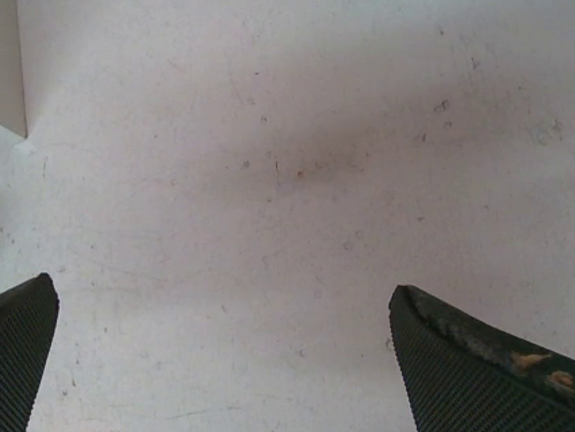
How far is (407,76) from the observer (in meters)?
0.231

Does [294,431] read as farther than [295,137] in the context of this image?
No

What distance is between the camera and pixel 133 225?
248 mm

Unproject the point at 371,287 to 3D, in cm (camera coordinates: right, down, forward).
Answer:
(3.2, 2.8, 21.3)

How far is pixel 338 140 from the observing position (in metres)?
0.232

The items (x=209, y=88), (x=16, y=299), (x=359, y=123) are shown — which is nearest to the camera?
(x=16, y=299)

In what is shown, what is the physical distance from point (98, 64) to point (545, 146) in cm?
21.5

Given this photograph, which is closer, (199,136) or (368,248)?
(368,248)

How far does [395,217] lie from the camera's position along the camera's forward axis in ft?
0.713

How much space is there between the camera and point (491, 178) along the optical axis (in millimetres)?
212

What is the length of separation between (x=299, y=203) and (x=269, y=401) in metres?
0.082

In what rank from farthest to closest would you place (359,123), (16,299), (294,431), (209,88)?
(209,88), (359,123), (294,431), (16,299)

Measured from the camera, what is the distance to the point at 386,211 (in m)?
0.219

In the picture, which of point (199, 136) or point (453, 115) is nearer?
point (453, 115)

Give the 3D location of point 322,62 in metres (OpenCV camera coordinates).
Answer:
(0.015, -0.068, 0.243)

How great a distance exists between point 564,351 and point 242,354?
11.6cm

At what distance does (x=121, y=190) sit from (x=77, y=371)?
88mm

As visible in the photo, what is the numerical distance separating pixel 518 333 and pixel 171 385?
0.449 feet

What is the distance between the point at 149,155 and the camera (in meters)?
0.255

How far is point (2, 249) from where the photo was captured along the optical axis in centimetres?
26.5

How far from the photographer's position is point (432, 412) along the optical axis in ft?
0.395

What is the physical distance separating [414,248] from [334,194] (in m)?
0.039

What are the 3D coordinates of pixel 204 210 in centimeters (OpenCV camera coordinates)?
(-3.8, -0.2, 24.0)
